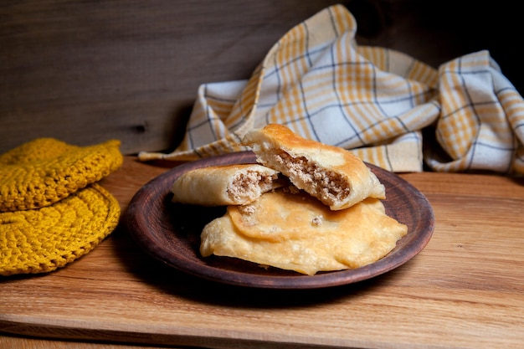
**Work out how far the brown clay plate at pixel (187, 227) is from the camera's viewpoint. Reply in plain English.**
The range from the camera to the brown clay plate at pixel (187, 227) is 684 millimeters.

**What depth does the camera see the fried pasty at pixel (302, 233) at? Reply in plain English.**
Measured from the camera, the fried pasty at pixel (302, 233) is 618 millimeters away.

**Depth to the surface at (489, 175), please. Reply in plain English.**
Relative to the camera, the surface at (489, 175) sits at a depth of 836 millimeters.

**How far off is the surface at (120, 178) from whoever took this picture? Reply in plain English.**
From the look of it, the surface at (120, 178) is 802 millimeters from the camera.

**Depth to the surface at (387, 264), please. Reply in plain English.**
The camera sees the surface at (387, 264) at a depth of 595 millimeters.

